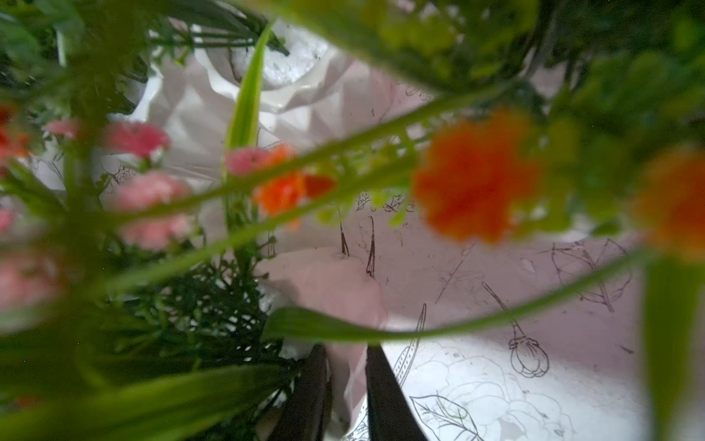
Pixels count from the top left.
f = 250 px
Query: Less than 100 mm from the camera: is that where the spot at pixel <510, 245> is? (Y/N)
Result: N
Query: Depth reading at the spot at pixel <621, 269>?
Result: Close to 132 mm.
Query: Can you tell how far the spot at pixel <452, 252> is from the camera?
Result: It's 156 mm away.
Query: Please tell me the depth of the spot at pixel <523, 338> as seen from the camera.
Result: Somewhere near 144 mm.
Query: Let me check the distance from the spot at pixel <523, 338> to the spot at pixel <510, 245>.
Result: Looks like 51 mm.
